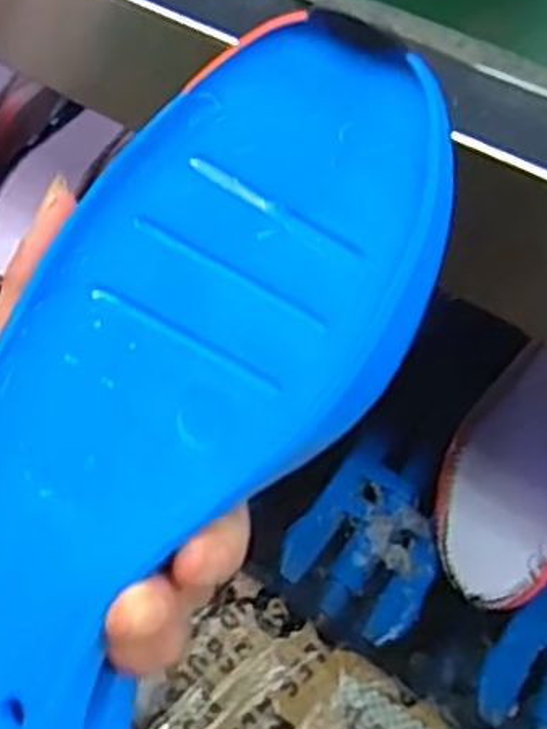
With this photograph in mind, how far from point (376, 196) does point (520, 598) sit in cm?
46.1

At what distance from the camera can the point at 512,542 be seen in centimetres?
65.4

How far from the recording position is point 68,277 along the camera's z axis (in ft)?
0.916

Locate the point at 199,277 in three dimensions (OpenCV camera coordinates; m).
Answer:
(-0.021, -0.025, 0.270)

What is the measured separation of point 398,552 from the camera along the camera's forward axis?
0.672m

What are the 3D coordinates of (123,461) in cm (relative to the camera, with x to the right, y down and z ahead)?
(-4.2, 2.6, 26.8)

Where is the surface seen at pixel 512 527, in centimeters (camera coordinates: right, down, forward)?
(15.3, 10.2, 65.5)

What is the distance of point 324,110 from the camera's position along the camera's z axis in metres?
0.255

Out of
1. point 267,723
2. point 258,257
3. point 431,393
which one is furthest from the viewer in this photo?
point 431,393

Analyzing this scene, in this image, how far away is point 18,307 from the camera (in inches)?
11.05

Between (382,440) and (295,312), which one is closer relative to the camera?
(295,312)

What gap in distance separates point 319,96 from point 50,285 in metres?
0.098

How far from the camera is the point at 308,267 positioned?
0.259 meters

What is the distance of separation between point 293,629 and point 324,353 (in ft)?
1.293

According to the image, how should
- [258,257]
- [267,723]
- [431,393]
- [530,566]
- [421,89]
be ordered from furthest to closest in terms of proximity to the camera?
[431,393]
[530,566]
[267,723]
[258,257]
[421,89]

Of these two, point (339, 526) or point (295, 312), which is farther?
point (339, 526)

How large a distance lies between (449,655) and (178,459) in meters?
0.617

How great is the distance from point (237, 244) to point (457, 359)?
1.531 ft

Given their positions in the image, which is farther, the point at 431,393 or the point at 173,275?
the point at 431,393

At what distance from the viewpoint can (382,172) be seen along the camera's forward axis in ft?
0.818

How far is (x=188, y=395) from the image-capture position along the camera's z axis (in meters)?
0.265

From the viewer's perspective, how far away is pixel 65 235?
280 mm

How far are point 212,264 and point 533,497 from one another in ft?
1.447
